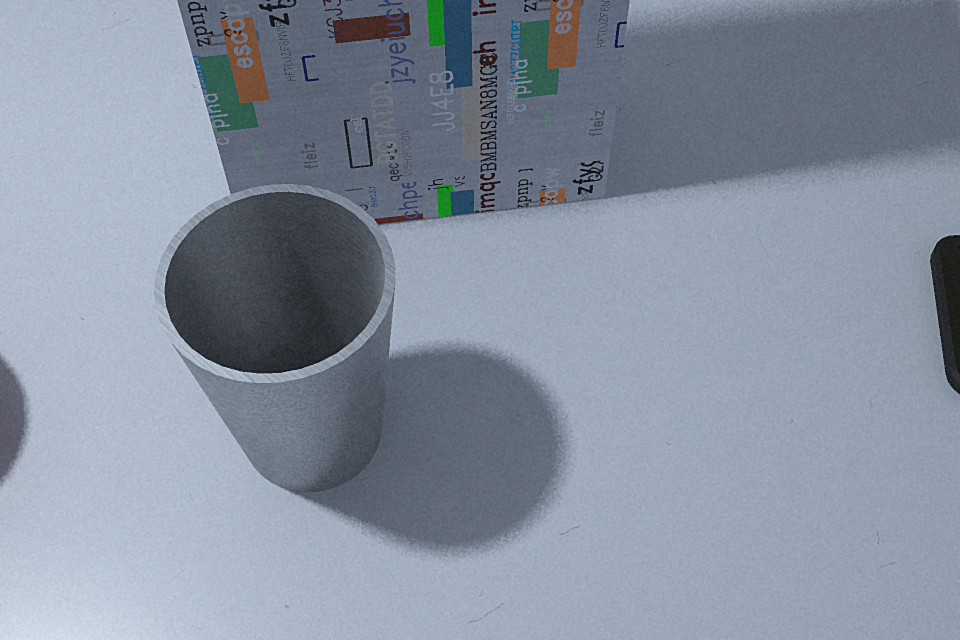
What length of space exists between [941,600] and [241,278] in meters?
0.25

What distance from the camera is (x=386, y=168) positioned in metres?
0.46

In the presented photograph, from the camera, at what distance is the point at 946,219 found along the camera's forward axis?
489 millimetres

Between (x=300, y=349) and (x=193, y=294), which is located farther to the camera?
(x=300, y=349)

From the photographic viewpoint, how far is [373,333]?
35.2cm

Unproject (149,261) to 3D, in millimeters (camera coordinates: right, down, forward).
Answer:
(-126, -22, 480)

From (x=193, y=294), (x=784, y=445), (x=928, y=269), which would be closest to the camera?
(x=193, y=294)

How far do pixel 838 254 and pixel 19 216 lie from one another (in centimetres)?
31.7

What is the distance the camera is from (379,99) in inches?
16.92

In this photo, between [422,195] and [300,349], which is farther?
[422,195]

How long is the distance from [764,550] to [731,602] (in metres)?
0.02

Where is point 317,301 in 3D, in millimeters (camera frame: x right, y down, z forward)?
(-54, -6, 419)

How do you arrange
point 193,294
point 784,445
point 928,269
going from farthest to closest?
1. point 928,269
2. point 784,445
3. point 193,294

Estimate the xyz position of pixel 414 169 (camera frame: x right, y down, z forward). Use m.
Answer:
(-0.024, -0.055, 0.464)

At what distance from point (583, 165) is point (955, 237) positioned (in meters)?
0.14

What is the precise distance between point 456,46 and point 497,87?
0.084 ft

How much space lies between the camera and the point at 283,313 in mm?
423

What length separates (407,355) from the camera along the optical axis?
45.7 cm

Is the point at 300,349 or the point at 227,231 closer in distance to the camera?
the point at 227,231

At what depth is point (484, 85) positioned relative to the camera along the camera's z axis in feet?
1.42

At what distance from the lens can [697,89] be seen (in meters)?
0.53

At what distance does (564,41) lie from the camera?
419mm

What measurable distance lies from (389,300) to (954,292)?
0.22 m
